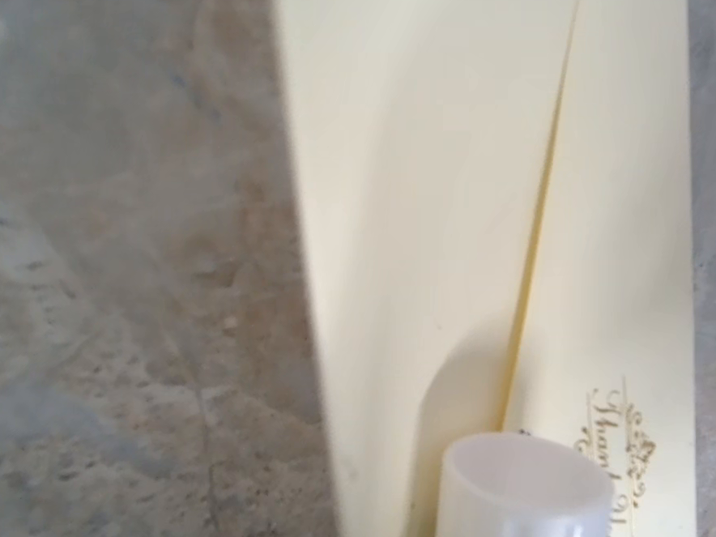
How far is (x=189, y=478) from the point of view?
0.076 meters

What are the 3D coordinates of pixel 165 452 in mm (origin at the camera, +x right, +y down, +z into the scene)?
(-27, 25, 75)

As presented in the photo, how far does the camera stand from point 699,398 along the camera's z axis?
11.9cm

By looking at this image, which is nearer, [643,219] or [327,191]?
[327,191]

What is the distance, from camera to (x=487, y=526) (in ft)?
0.240

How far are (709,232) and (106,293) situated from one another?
11.6cm

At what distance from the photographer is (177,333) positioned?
0.244ft

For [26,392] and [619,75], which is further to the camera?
[619,75]

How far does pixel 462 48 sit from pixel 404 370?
48 mm

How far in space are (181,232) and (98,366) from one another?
0.020 metres

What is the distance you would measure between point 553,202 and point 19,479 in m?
0.091

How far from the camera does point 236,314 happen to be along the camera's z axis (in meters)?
0.077

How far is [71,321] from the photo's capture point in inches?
2.74

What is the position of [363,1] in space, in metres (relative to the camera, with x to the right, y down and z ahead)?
(0.001, -0.034, 0.080)

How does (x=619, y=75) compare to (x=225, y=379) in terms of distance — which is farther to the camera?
(x=619, y=75)

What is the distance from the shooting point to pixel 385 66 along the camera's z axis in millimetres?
82

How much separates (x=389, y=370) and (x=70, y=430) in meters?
0.046

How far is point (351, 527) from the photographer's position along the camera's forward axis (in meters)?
0.086

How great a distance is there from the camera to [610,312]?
4.14 inches

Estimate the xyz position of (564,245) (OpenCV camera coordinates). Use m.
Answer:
(0.037, -0.003, 0.099)

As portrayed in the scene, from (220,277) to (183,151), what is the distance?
1.6cm
